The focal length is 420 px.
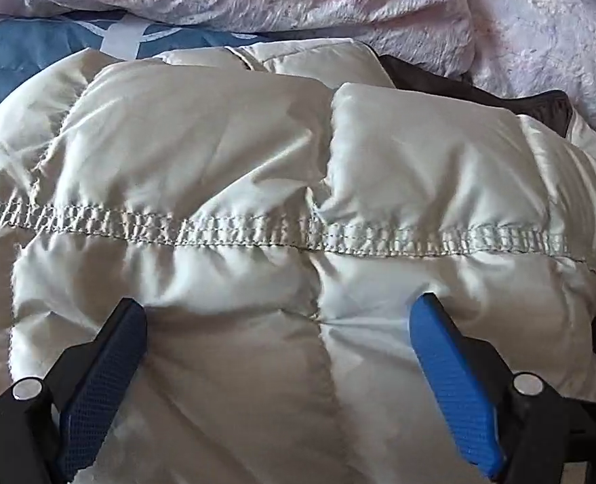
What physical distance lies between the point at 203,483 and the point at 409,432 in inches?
2.33

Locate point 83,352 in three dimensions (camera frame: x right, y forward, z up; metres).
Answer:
(-0.049, 0.085, -0.027)

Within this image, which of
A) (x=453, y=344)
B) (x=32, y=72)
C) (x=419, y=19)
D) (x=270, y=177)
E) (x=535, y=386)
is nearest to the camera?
(x=535, y=386)

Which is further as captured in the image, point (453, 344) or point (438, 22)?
point (438, 22)

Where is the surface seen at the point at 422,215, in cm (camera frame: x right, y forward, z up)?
(4.1, 13.4, 0.8)

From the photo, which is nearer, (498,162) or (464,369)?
(464,369)

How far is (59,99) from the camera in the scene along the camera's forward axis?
0.435ft

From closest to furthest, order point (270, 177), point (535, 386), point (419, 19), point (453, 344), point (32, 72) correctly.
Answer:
point (535, 386) < point (453, 344) < point (270, 177) < point (32, 72) < point (419, 19)

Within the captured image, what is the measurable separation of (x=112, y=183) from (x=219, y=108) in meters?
0.045

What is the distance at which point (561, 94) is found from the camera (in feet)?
0.992

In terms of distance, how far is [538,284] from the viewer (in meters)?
0.132

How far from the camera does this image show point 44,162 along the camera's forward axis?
0.120 m

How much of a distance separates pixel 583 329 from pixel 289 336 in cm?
11.4

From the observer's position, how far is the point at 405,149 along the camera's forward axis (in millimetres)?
142

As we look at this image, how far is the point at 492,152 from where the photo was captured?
148 mm

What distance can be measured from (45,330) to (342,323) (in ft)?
0.293

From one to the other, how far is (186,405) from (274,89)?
4.47 inches

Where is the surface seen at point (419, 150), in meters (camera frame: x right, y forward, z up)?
(0.044, 0.143, 0.032)

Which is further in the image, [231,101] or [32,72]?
[32,72]

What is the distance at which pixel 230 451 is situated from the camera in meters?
0.103

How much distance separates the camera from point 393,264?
0.127 metres

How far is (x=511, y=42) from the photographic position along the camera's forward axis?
302 mm

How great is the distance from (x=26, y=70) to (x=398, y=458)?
0.967ft
